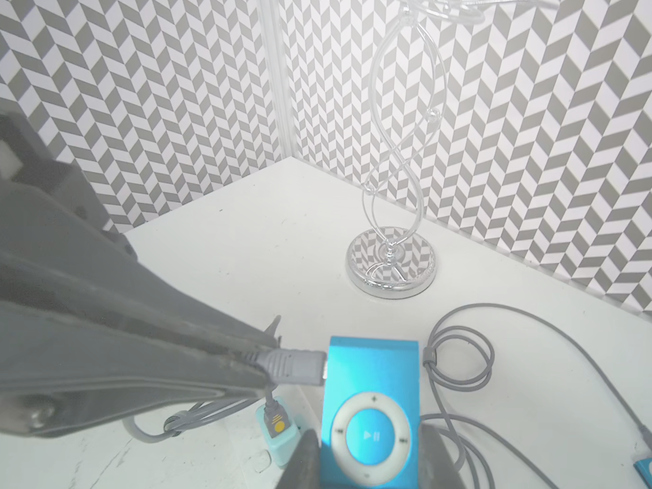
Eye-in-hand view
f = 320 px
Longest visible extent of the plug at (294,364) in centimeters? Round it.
2

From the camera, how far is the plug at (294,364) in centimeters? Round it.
11

